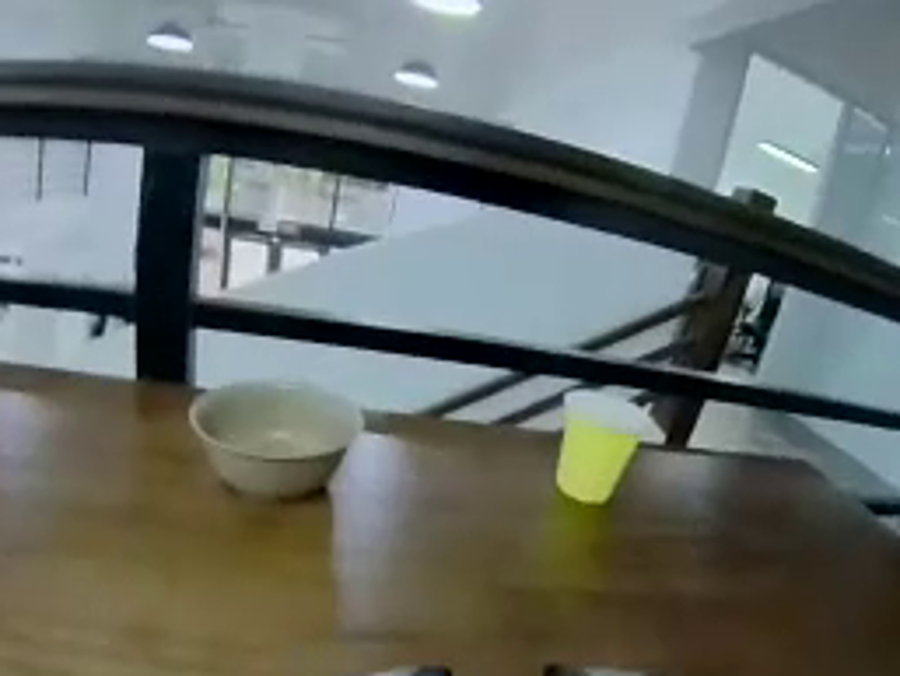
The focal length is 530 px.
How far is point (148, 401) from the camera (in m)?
0.433
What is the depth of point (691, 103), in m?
3.048
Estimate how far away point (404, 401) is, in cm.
217.2
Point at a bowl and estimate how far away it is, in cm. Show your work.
Position in the image: (281, 439)
Opposite edges: (201, 441), (348, 441)
Apparent span = 348 − 201 = 147 px
Real span ≈ 11.1 cm
Distance = focal length × real span ÷ apparent span = 530 × 11.1 ÷ 147 = 40.0 cm
